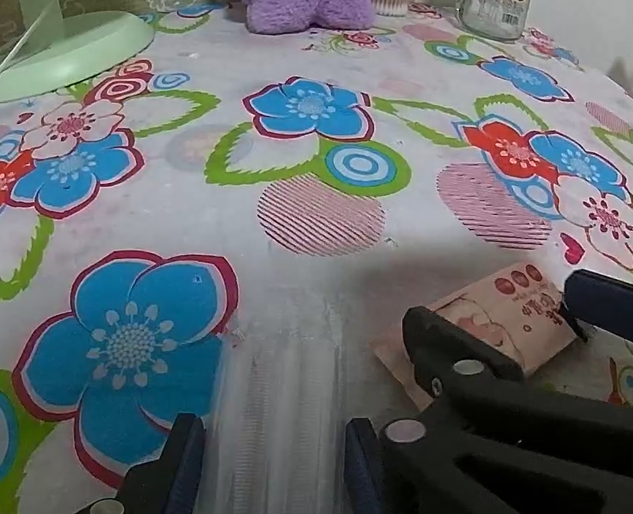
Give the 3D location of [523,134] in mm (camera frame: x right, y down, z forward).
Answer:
(135, -82, 263)

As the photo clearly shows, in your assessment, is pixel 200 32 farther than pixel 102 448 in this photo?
Yes

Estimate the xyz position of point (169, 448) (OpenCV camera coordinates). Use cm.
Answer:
(-3.3, 4.3, 9.1)

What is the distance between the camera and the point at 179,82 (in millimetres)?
281

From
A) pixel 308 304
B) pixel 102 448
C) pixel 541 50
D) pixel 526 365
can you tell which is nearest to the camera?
pixel 102 448

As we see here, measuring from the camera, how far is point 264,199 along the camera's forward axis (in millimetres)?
194

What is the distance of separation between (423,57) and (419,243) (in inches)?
9.09

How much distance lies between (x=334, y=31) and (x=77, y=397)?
0.37 meters

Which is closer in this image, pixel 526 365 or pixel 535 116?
pixel 526 365

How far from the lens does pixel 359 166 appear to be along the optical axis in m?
0.22

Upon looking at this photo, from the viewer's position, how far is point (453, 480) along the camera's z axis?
0.198 ft

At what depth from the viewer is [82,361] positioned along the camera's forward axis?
133 millimetres

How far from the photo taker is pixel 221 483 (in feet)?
0.34

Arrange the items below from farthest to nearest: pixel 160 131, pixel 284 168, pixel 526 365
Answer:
pixel 160 131 → pixel 284 168 → pixel 526 365

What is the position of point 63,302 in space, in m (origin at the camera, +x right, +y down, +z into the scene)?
(-0.095, 0.015, 0.149)

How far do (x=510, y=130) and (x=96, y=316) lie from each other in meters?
0.26

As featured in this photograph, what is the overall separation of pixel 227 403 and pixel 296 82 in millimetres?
228

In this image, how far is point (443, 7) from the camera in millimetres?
492

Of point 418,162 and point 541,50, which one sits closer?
point 418,162

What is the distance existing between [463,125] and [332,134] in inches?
3.40

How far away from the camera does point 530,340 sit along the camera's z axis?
142 mm

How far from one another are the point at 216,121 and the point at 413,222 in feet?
0.41

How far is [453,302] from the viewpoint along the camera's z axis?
0.506ft
